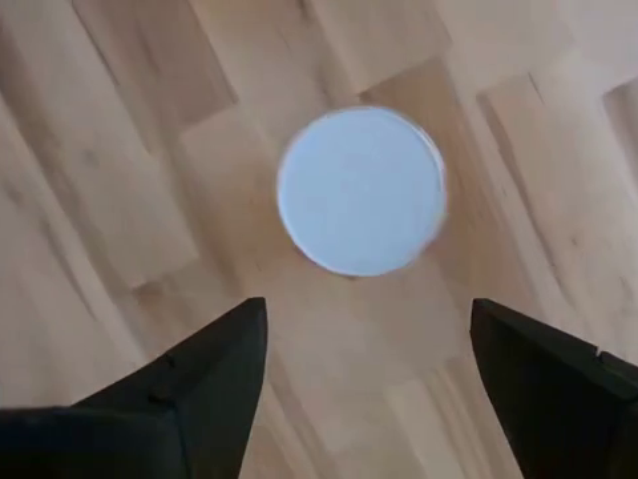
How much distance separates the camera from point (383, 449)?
I'd say 19.2 centimetres.
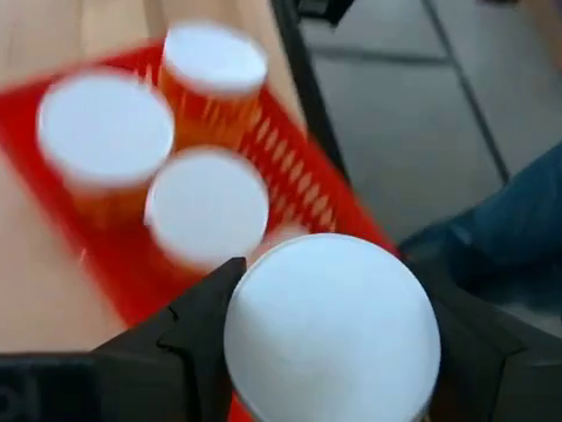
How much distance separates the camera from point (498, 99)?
I'd say 198.3 centimetres.
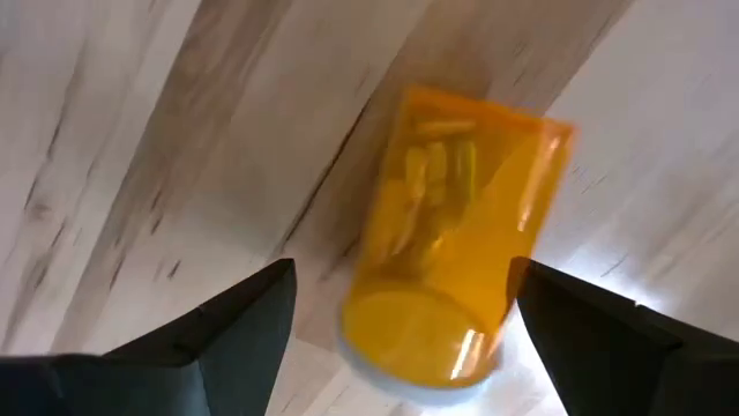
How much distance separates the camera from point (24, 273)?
I'd say 10.7 centimetres.
